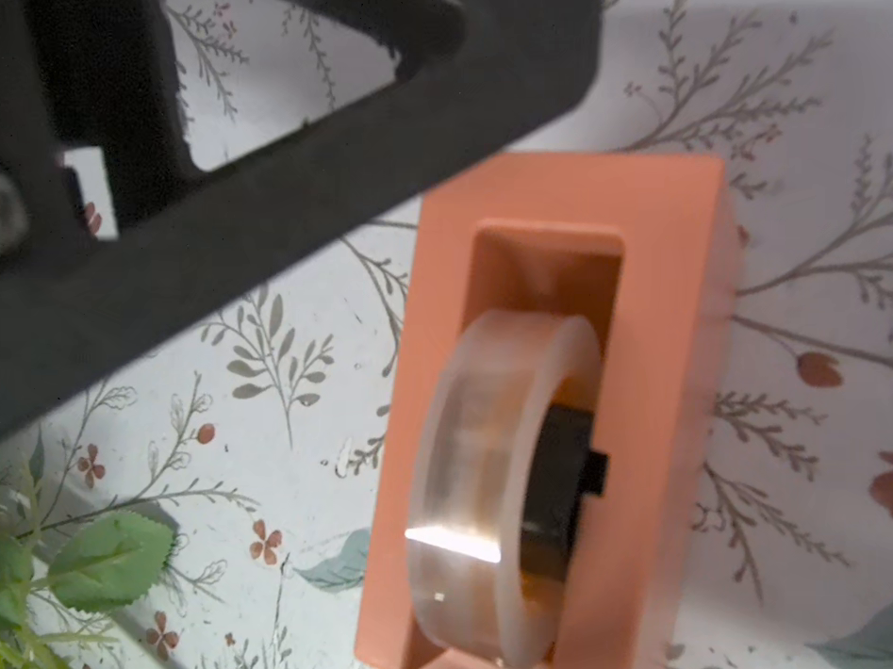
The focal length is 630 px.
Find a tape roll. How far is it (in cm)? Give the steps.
Location: (525, 361)
Edges: (469, 652), (526, 313)
Span in the image = √((526 - 469)² + (652 - 313)²) = 344 px
Real span ≈ 4.4 cm
Distance = focal length · real span / span in the image = 630 · 4.4 / 344 = 8.1 cm
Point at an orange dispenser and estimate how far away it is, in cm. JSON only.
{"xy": [601, 239], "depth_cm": 8.6}
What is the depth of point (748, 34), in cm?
12.9
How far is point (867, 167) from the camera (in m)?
0.119
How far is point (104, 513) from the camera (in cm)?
22.4
